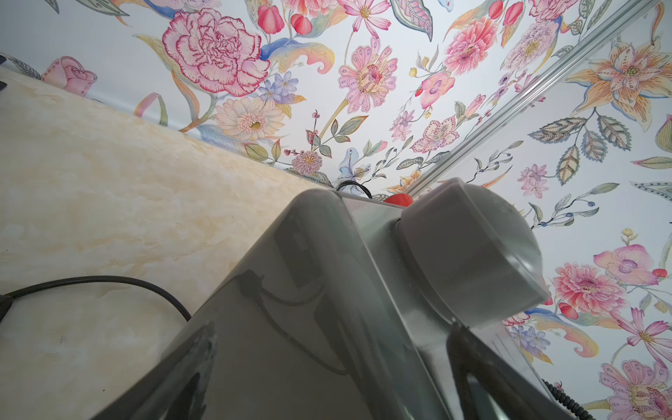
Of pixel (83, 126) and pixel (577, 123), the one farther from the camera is pixel (577, 123).
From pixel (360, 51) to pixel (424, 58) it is 16.3 cm.
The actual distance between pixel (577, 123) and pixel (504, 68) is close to 24.9 cm.
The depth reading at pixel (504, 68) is 63.5 cm.
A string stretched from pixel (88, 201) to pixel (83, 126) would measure 12.4 cm.
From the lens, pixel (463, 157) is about 83.5 cm away.
